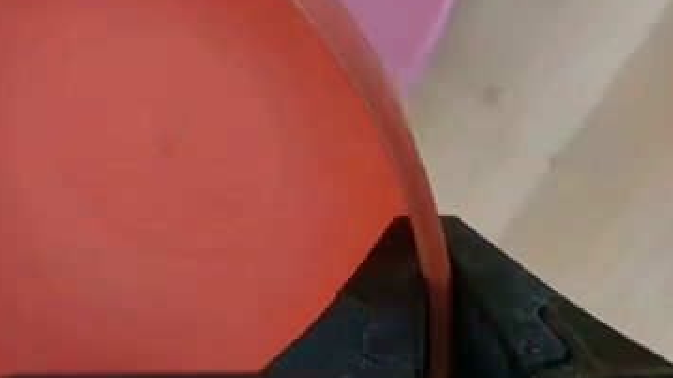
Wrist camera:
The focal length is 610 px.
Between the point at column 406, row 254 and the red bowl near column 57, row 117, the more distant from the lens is the red bowl near column 57, row 117.
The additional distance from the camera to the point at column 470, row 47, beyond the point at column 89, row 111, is 19.1 centimeters.
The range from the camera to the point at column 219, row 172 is 13.8 centimeters.
